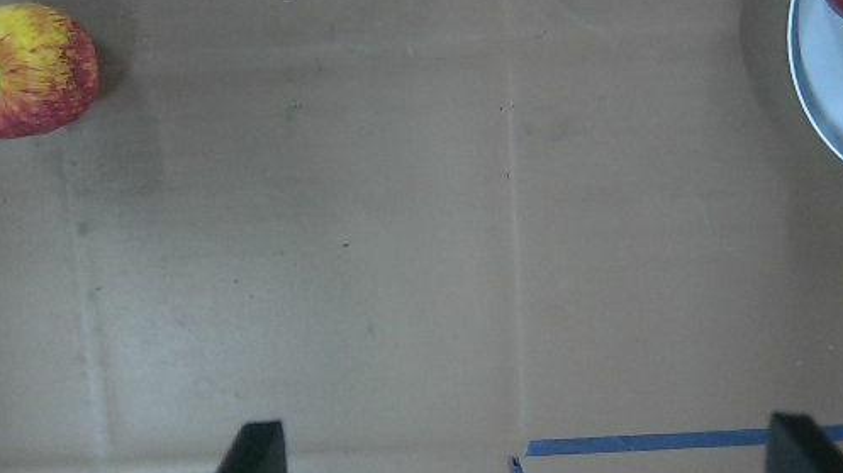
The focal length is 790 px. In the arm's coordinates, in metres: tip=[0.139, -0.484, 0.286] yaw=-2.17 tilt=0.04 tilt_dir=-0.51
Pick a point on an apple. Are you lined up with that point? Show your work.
Apple: at (12, 72)
Spot straight below the gripper: (488, 219)
Error right in the image ~ -0.223 m
Error up in the image ~ 0.087 m
Image right, in the arm's axes = (cos(yaw), sin(yaw)) = (cos(-2.17), sin(-2.17)) = (-0.564, -0.826)
Image up, in the arm's axes = (-sin(yaw), cos(yaw)) = (0.826, -0.564)
Move = error right * image right + error up * image up = -0.223 * (-0.564, -0.826) + 0.087 * (0.826, -0.564) = (0.198, 0.135) m
Goal = tip + move = (0.139, -0.484) + (0.198, 0.135) = (0.337, -0.349) m
Distance to move = sqrt(0.198**2 + 0.135**2) = 0.240 m
Lined up (within 0.02 m)? 0.240 >= 0.02, so no
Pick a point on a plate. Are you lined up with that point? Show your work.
Plate: at (842, 66)
Spot straight below the gripper: (488, 219)
Error right in the image ~ 0.194 m
Error up in the image ~ 0.081 m
Image right, in the arm's axes = (cos(yaw), sin(yaw)) = (cos(-2.17), sin(-2.17)) = (-0.564, -0.826)
Image up, in the arm's axes = (-sin(yaw), cos(yaw)) = (0.826, -0.564)
Move = error right * image right + error up * image up = 0.194 * (-0.564, -0.826) + 0.081 * (0.826, -0.564) = (-0.043, -0.206) m
Goal = tip + move = (0.139, -0.484) + (-0.043, -0.206) = (0.096, -0.690) m
Distance to move = sqrt((-0.043)**2 + (-0.206)**2) = 0.210 m
Lined up (within 0.02 m)? 0.210 >= 0.02, so no
